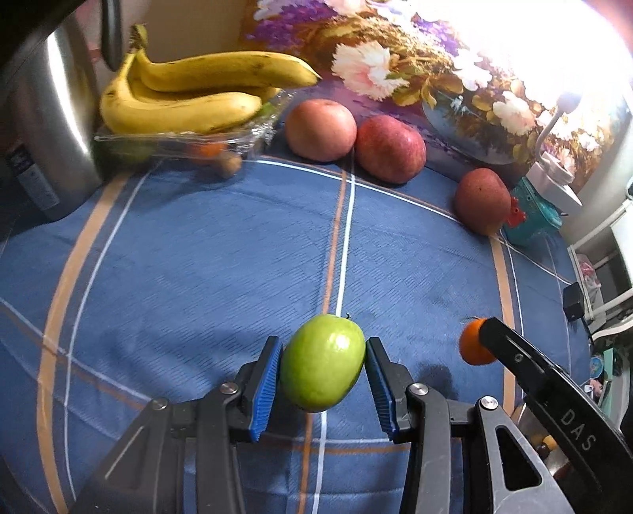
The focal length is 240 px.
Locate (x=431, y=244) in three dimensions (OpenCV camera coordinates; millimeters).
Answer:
(109, -33, 218)

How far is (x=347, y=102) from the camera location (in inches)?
8.77

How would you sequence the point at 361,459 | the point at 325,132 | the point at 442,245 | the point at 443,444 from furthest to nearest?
the point at 442,245
the point at 325,132
the point at 361,459
the point at 443,444

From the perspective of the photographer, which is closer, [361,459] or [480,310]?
[361,459]

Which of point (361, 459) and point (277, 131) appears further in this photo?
point (277, 131)

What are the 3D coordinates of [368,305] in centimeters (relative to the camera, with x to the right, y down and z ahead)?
(3.6, 2.0, 17.7)

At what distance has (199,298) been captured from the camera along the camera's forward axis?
14.9 cm

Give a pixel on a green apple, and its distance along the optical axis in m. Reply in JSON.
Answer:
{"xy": [323, 362], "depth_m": 0.098}

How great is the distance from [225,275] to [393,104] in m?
0.256

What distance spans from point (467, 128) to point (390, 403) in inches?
12.56

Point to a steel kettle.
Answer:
(47,131)

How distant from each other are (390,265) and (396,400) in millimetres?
140

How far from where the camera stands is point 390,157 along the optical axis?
207 millimetres

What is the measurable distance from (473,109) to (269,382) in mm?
340

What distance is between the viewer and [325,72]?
7.62 inches

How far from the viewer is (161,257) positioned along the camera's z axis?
0.152 meters

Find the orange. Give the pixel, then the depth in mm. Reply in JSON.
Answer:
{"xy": [472, 342], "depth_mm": 127}

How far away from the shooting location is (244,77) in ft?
0.469

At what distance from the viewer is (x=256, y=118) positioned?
6.15 inches

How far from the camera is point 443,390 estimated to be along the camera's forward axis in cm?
16.3
